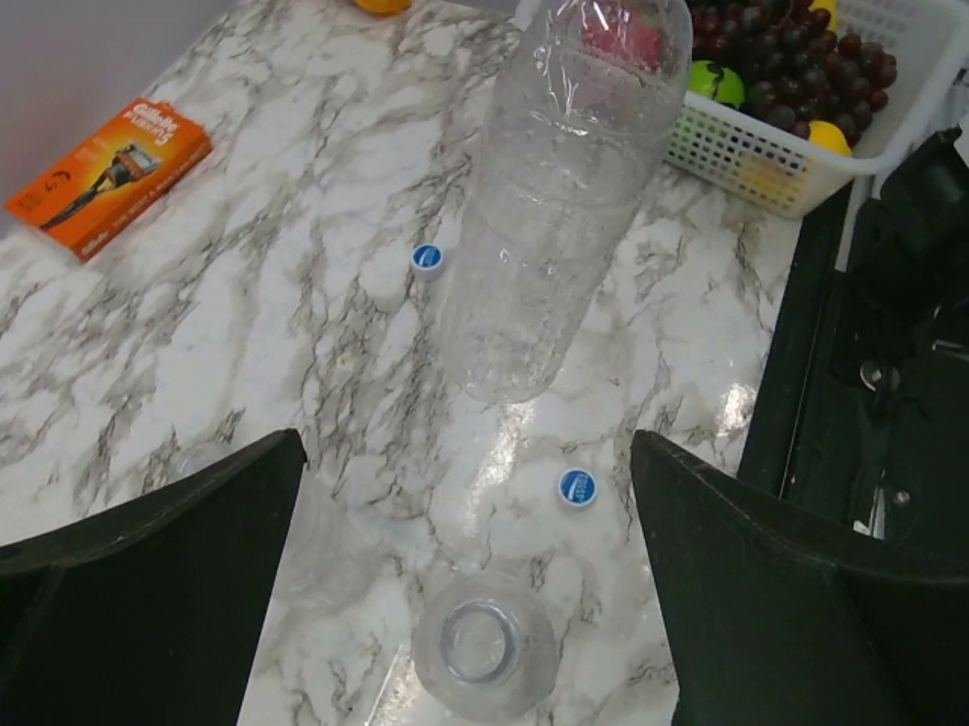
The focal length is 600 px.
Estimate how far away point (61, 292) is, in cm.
53.9
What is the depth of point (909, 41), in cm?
55.2
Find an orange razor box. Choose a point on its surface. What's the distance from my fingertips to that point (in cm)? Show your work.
Where the fingertips would meet: at (463, 445), depth ≈ 14.9 cm
Orange razor box: at (106, 182), depth ≈ 57.1 cm
Forward = object depth − fingertip depth = 57.1 − 14.9 = 42.2 cm
Right of the fingertips ≈ -36.5 cm
Down from the fingertips ≈ -20.2 cm
Total distance = √(forward² + right² + down²) = √(42.2² + (-36.5)² + (-20.2)²) = 59.3 cm
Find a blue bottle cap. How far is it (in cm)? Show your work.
Pixel: (577, 484)
Edge pixels: (557, 488), (595, 488)
Size in pixels = 595 − 557 = 38 px
Real size ≈ 2.7 cm
Depth = focal length × real size ÷ size in pixels = 600 × 2.7 ÷ 38 = 42.6 cm
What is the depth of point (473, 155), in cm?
59.9
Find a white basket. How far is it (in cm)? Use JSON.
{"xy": [748, 158], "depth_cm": 50.0}
